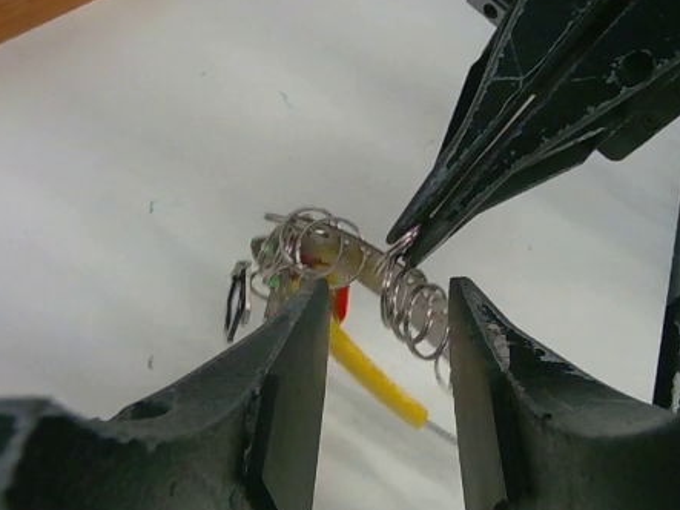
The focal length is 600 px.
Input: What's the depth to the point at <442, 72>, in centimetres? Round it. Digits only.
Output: 51
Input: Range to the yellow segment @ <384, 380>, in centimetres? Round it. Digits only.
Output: 26
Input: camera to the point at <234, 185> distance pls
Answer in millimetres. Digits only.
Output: 364
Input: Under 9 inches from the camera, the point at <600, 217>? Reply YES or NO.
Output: NO
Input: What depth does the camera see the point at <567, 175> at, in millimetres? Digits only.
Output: 468
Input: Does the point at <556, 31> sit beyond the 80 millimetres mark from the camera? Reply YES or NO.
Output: YES
